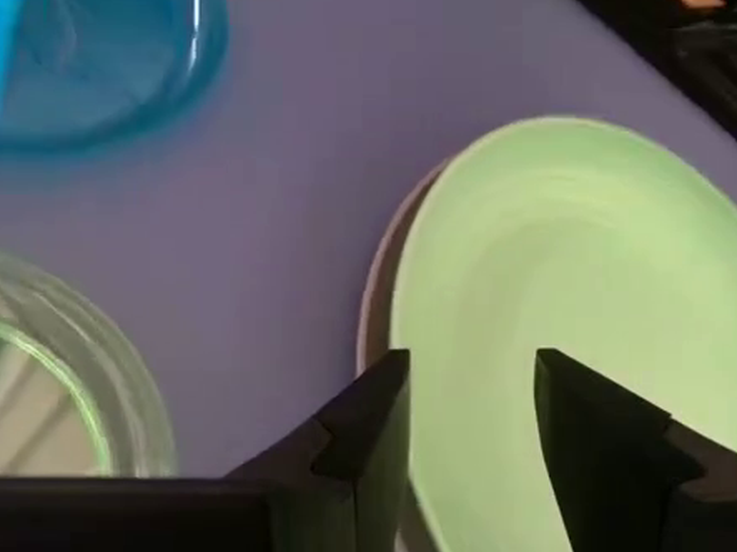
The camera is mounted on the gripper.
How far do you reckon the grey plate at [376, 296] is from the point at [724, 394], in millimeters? approx 197 mm
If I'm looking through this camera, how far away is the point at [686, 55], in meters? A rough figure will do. Depth: 0.37 m.
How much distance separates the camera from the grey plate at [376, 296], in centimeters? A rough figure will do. Around 21 cm.
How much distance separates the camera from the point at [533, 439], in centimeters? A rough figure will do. It's 22 cm away.
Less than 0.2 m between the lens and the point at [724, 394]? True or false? False.
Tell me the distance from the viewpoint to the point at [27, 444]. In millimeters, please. 164 mm.
